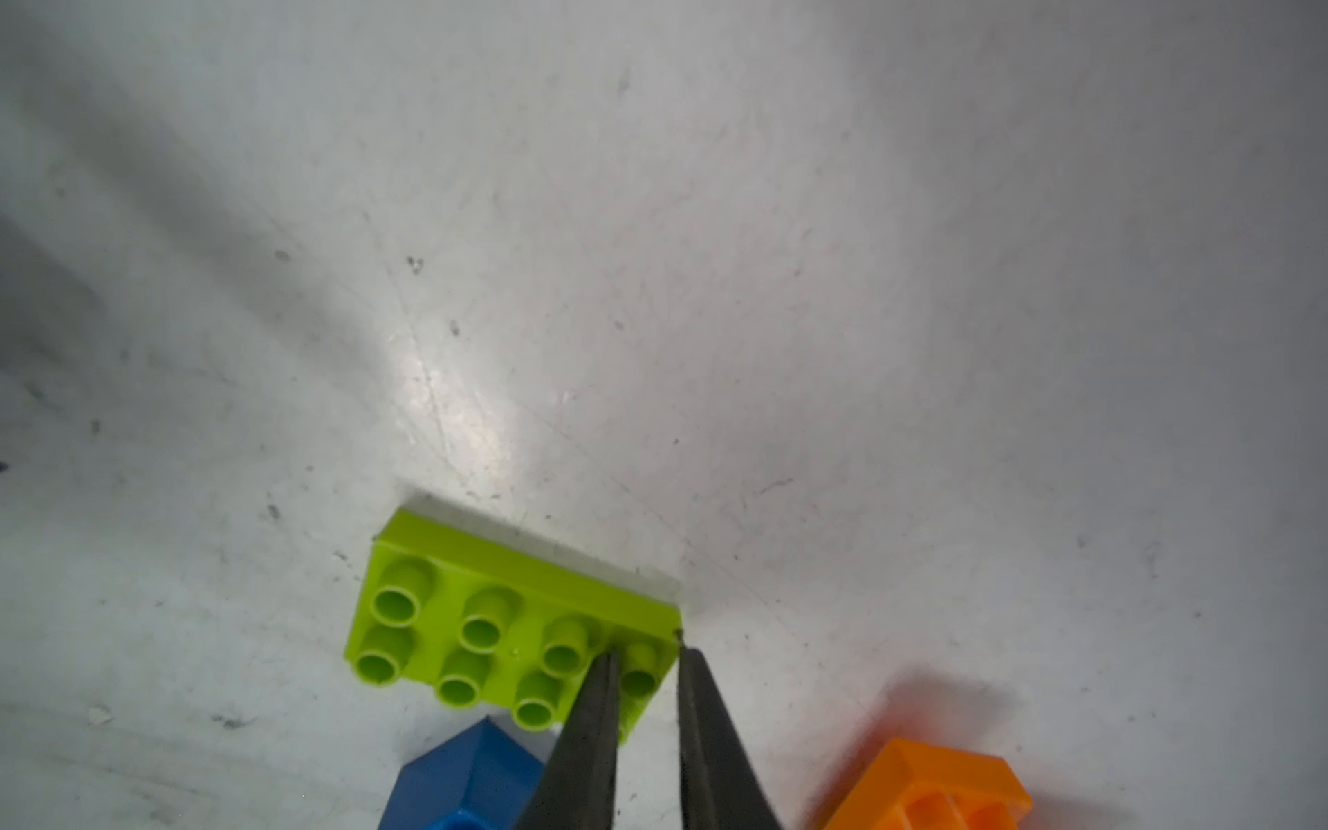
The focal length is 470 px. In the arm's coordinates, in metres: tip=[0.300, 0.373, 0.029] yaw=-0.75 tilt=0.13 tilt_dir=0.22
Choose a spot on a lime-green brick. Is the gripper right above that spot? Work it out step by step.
Lime-green brick: at (477, 620)
Spot straight below the gripper: (655, 680)
Offset right in the image ~ -0.035 m
Offset up in the image ~ 0.014 m
Image right, in the arm's axes = (cos(yaw), sin(yaw)) = (cos(-0.75), sin(-0.75)) = (0.732, -0.682)
Image up, in the arm's axes = (-sin(yaw), cos(yaw)) = (0.682, 0.732)
Move = offset right * image right + offset up * image up = -0.035 * (0.732, -0.682) + 0.014 * (0.682, 0.732) = (-0.016, 0.034) m
Goal = tip + move = (0.300, 0.373) + (-0.016, 0.034) = (0.284, 0.407) m
Length of the move = sqrt((-0.016)**2 + 0.034**2) = 0.038 m
Lined up (within 0.02 m)? 0.038 >= 0.02, so no
